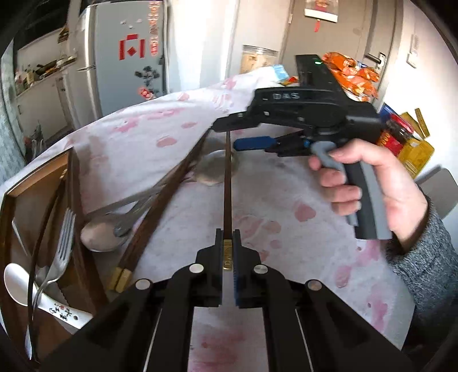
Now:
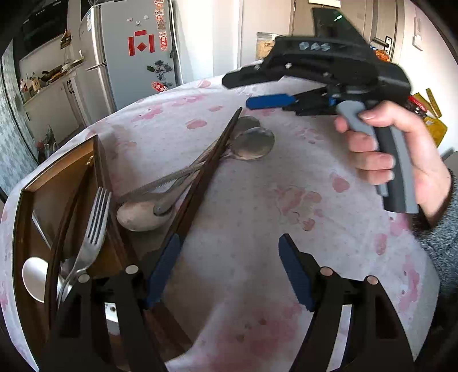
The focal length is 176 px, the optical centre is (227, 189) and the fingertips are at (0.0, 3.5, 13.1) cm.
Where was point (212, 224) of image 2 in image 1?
[165, 250]
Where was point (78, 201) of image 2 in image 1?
[53, 212]
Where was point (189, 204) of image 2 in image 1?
[144, 229]
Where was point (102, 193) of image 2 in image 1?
[69, 214]
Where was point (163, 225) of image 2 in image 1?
[121, 246]
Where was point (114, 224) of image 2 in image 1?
[77, 243]
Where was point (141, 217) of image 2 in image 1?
[102, 237]
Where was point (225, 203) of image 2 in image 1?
[179, 230]
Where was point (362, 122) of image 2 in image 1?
[332, 159]
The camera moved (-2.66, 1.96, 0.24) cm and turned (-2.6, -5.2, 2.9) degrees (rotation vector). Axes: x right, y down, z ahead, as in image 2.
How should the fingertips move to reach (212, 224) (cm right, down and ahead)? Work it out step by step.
Same point in image 1: (165, 250)
Lens distortion: too large to triangulate
Depth ~ 14.5 cm
Right of the camera = (x - centre x) * depth / focal length = (212 - 227) * 14.5 / 176 = -1.2 cm
Down from the camera = (y - centre y) * depth / focal length = (224 - 189) * 14.5 / 176 = 2.9 cm
Offset = (right, down, depth) - fingertips = (-1.2, 2.9, 14.5) - (0.0, 3.5, 13.1) = (-1.2, -0.6, 1.4) cm
Is that point where the fingertips would close? no
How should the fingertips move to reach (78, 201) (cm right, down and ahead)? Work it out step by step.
Same point in image 1: (53, 212)
Lens distortion: too large to triangulate
Depth ~ 14.3 cm
Right of the camera ~ -16.5 cm
Down from the camera ~ 1.4 cm
Offset = (right, down, depth) - fingertips = (-16.5, 1.4, 14.3) - (0.0, 3.5, 13.1) = (-16.5, -2.1, 1.2) cm
Is that point where the fingertips would close? no
